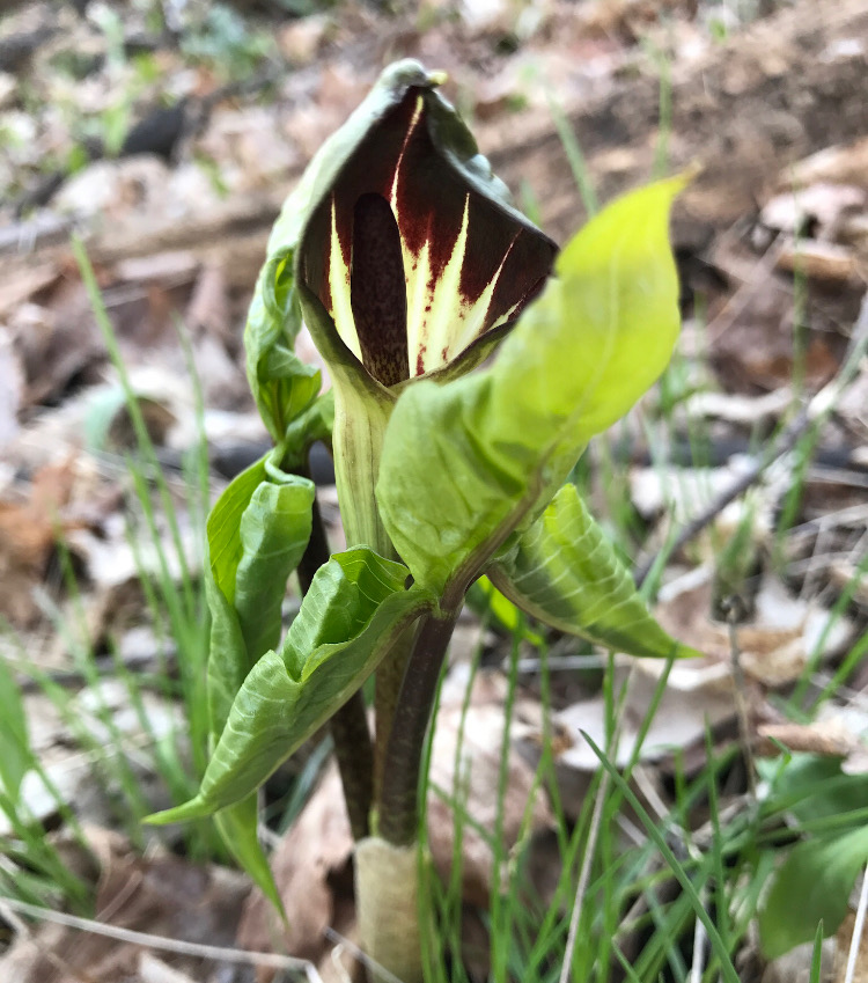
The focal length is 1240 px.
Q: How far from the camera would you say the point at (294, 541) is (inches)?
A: Maybe 9.4in.
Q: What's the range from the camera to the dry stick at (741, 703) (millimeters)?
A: Its depth is about 301mm.
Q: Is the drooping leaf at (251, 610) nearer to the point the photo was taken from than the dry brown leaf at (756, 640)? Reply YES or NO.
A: YES
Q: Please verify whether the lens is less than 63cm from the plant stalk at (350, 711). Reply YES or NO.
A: YES
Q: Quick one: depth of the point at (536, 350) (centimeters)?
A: The camera is 18.0cm from the point at (536, 350).
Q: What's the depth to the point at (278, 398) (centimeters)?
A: It's roughly 26.0cm from the lens.
